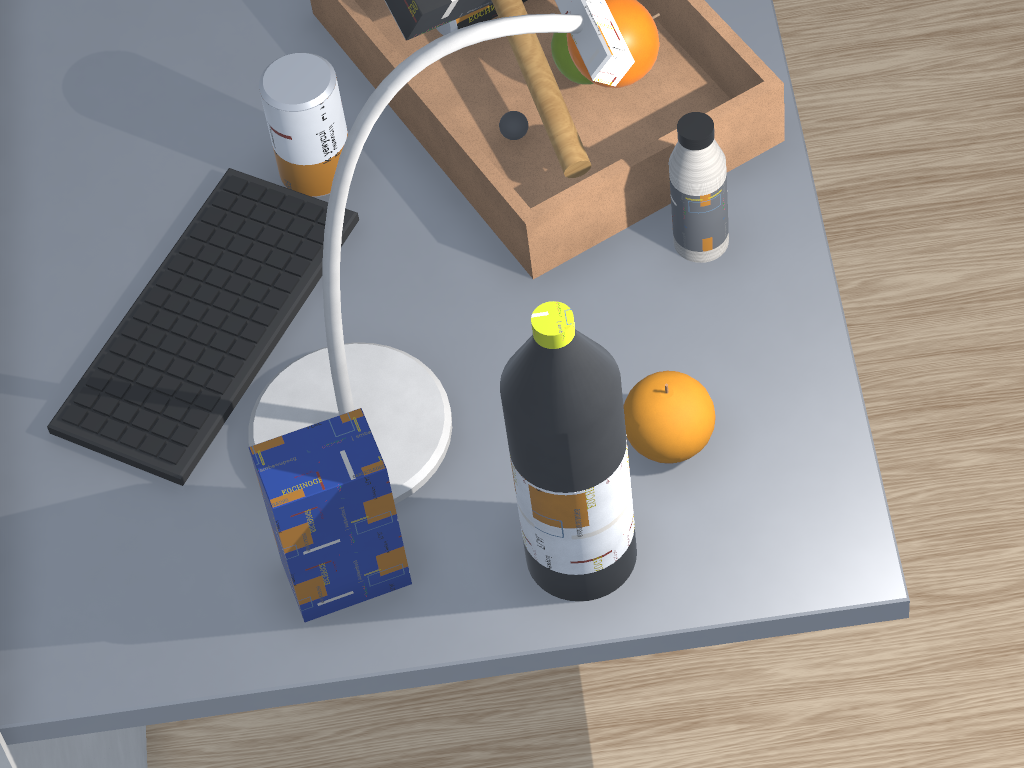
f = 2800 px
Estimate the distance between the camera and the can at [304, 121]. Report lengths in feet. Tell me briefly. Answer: Maybe 7.8 feet.
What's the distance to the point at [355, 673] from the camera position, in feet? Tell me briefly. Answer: Maybe 7.1 feet.
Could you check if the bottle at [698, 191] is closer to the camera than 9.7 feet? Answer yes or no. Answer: Yes.
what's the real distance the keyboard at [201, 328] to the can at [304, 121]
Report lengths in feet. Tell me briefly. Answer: Looks like 0.6 feet.
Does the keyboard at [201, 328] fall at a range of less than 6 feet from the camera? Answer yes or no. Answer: No.
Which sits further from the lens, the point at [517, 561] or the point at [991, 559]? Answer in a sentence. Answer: The point at [991, 559] lies farther out.
